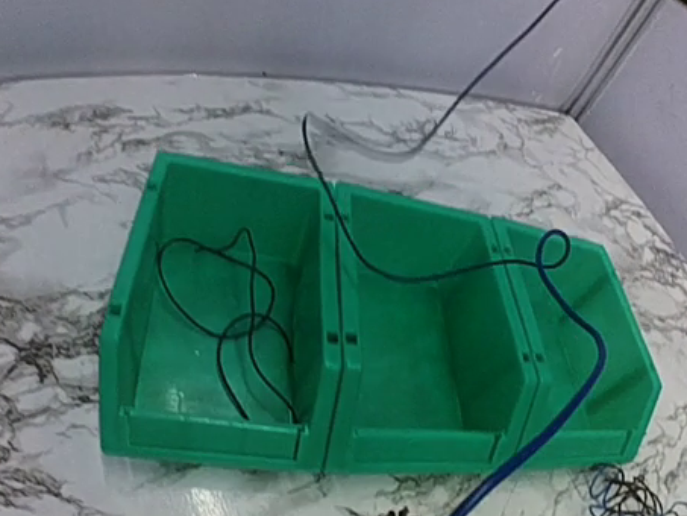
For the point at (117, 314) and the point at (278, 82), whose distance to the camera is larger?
point at (278, 82)
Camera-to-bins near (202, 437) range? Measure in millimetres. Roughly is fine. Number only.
246
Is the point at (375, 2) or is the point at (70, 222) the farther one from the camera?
point at (375, 2)
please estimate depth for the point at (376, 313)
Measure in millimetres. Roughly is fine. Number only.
380
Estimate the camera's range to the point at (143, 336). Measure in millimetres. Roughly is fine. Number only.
298
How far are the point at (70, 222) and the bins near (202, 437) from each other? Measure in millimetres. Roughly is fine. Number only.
208
